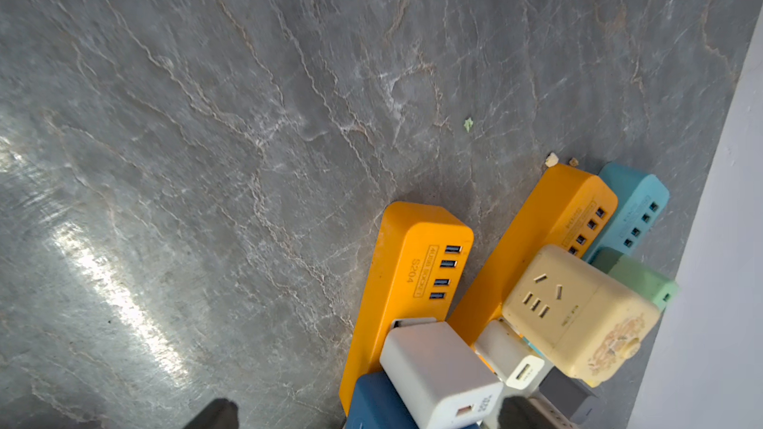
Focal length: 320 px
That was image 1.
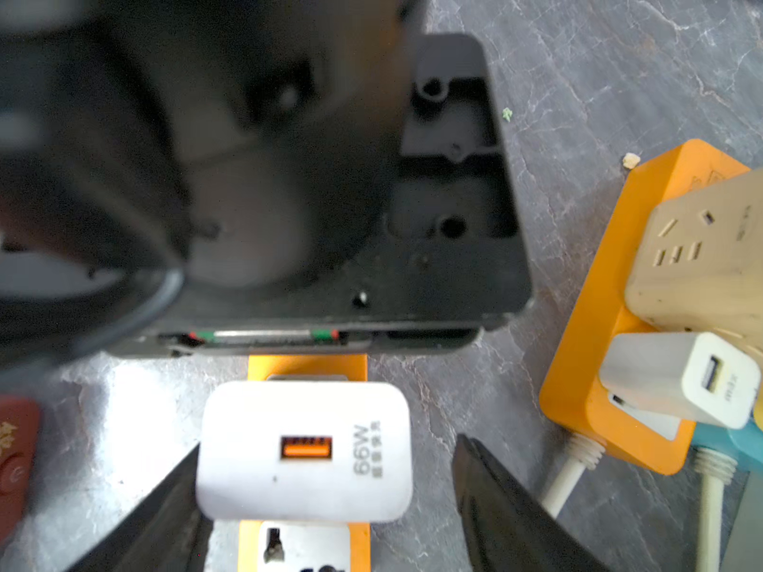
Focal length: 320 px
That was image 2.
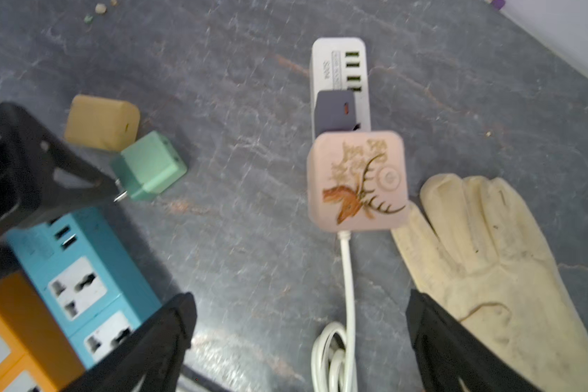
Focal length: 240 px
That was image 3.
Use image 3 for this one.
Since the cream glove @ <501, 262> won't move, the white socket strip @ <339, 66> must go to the right in the image to meet it.
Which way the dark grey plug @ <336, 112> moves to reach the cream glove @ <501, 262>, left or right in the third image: right.
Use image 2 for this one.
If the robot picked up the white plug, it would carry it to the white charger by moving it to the left in the frame.
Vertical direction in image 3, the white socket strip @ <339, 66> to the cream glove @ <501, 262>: down.
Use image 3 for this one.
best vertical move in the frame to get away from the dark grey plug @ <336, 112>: down
